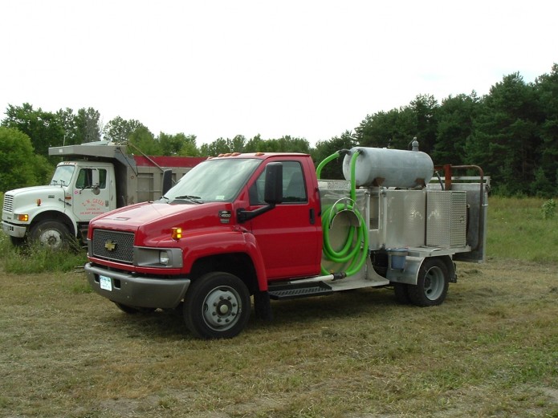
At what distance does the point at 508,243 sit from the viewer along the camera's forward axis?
57.7 feet

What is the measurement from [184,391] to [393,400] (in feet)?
5.67

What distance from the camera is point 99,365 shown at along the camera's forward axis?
20.4 ft

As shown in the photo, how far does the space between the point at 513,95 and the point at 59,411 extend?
43532mm

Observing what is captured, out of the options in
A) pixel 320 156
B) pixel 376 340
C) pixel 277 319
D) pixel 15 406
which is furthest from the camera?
pixel 320 156

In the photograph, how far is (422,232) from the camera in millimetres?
9898

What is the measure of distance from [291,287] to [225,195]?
4.66ft

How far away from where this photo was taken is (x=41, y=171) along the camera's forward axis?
7094 cm

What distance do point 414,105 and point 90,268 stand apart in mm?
49738

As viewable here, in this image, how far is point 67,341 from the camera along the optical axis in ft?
23.4

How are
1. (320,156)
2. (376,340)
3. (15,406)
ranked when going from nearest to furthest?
(15,406)
(376,340)
(320,156)

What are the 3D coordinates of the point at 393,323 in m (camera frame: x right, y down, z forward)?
(1.43, 1.44, 8.22)

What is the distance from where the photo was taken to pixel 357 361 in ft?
21.0

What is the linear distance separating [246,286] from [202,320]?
0.85m

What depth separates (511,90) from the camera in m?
43.8

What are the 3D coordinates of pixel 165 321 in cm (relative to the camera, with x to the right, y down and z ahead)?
(-142, 141, 823)

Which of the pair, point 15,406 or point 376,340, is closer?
point 15,406

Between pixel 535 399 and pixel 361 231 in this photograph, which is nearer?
pixel 535 399

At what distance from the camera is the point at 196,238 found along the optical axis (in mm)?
7016

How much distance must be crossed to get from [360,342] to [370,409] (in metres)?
2.07

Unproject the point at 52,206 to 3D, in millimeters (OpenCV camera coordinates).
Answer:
(-5034, -54, 14547)

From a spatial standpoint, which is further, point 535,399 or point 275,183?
point 275,183

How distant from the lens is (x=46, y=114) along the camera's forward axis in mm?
77438
